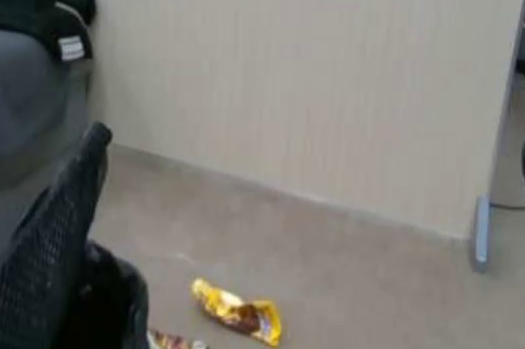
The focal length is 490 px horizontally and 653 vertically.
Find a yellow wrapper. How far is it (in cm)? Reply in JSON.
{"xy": [256, 318], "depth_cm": 92.3}
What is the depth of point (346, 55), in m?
1.35
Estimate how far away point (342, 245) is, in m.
1.26
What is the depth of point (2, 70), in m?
1.11
